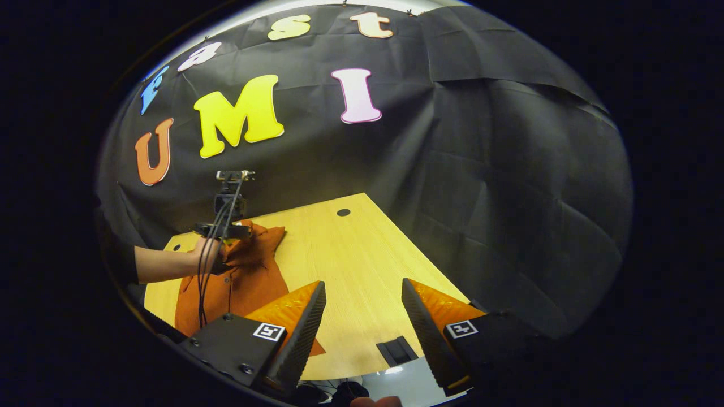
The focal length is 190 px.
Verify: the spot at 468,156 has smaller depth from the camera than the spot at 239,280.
no

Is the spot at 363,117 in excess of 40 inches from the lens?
no

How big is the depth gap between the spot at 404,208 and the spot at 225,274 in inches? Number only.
23.3

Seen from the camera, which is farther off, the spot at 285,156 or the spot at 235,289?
spot at 285,156

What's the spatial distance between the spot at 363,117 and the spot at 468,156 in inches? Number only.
19.2

